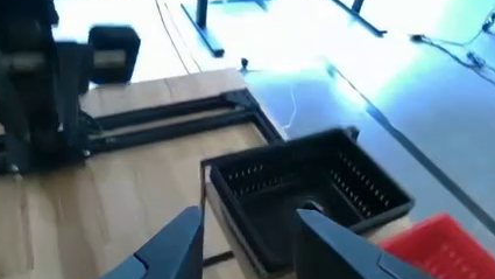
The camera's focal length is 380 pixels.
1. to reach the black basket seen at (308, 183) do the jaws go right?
yes
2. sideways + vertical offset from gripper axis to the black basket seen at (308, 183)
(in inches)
You'd move 3.7 inches to the right and 4.8 inches down.
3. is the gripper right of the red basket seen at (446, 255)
no
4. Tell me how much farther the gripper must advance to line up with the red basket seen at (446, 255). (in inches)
That'd be 6.9 inches.
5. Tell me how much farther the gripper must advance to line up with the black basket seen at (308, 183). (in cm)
Roughly 28.9 centimetres.
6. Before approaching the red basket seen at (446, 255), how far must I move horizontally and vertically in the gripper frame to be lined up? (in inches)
To center the red basket seen at (446, 255) on the tool axis, the gripper moves 7.4 inches to the right and 5.4 inches down.
